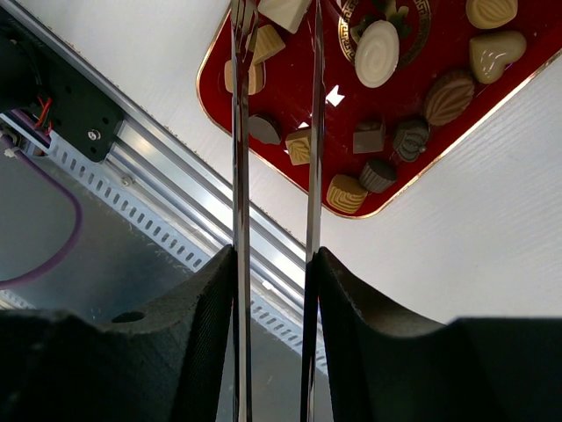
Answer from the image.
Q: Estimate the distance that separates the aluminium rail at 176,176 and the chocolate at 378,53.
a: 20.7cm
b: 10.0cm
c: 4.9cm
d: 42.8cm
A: a
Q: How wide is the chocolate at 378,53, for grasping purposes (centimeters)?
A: 2.6cm
